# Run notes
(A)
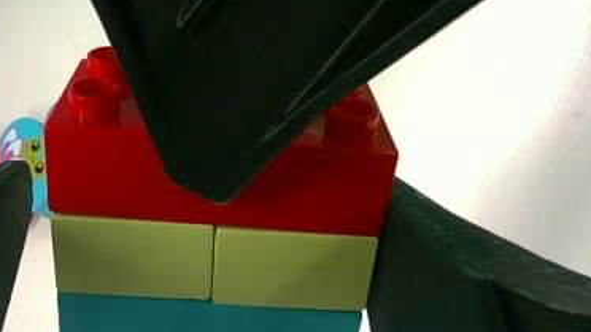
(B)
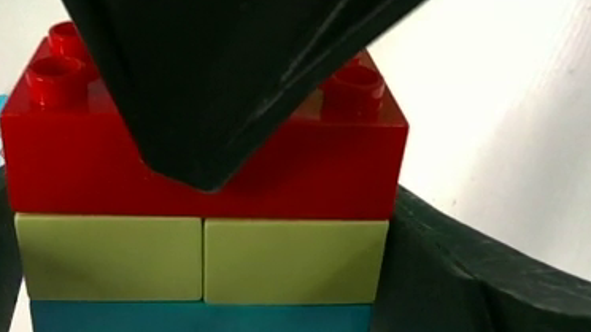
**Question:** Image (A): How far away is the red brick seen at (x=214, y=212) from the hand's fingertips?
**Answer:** About 3.5 centimeters

